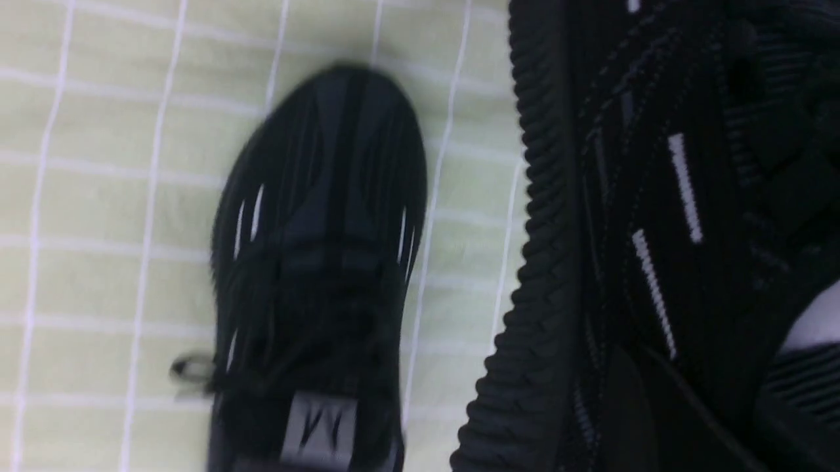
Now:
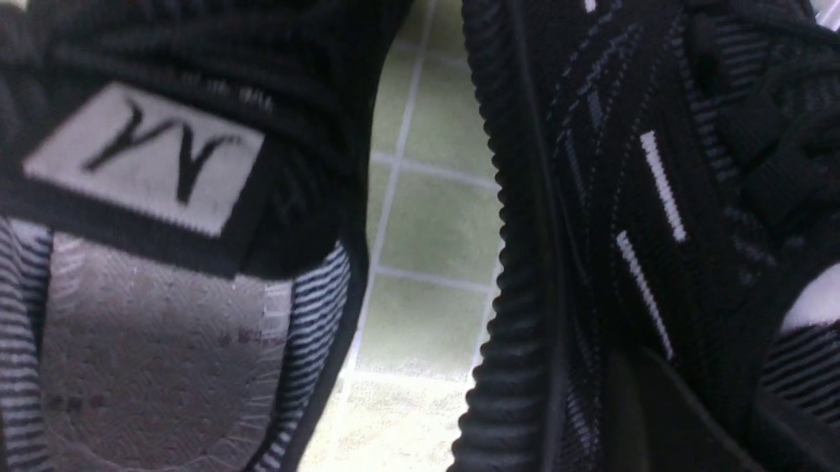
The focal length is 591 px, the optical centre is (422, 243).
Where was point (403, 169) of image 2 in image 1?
[416, 352]
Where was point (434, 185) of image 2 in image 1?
[436, 359]
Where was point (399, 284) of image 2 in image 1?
[420, 423]
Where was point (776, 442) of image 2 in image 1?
on the gripper
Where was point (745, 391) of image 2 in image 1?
on the gripper
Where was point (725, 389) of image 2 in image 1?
on the gripper
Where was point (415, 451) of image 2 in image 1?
out of view
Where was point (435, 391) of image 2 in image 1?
out of view
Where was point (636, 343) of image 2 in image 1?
on the gripper
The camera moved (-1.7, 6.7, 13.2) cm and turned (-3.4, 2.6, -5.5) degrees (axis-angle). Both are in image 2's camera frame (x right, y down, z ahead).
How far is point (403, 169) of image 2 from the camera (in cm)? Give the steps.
Match in image 1: (416, 352)
Lens distortion: small
Without the rotation = (416, 352) rotated by (3.4, -2.6, 5.5) degrees = (381, 314)
Parallax in y = 314 − 169 = 145 px
Pixels from centre = 314 − 243 = 71 px
Depth = (focal length × move down − pixels from centre × move ahead) / parallax = (591 × 6.7 − 71 × 13.2) / 145 = (3959.7 − 937.2) / 145 = 3022.5 / 145 = 20.8 cm
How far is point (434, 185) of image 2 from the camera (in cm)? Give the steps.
Match in image 1: (436, 359)
Lens distortion: small
Without the rotation = (436, 359) rotated by (3.4, -2.6, 5.5) degrees = (400, 323)
Parallax in y = 323 − 185 = 138 px
Pixels from centre = 323 − 243 = 80 px
Depth = (focal length × move down − pixels from centre × move ahead) / parallax = (591 × 6.7 − 80 × 13.2) / 138 = (3959.7 − 1056) / 138 = 2903.7 / 138 = 21.0 cm
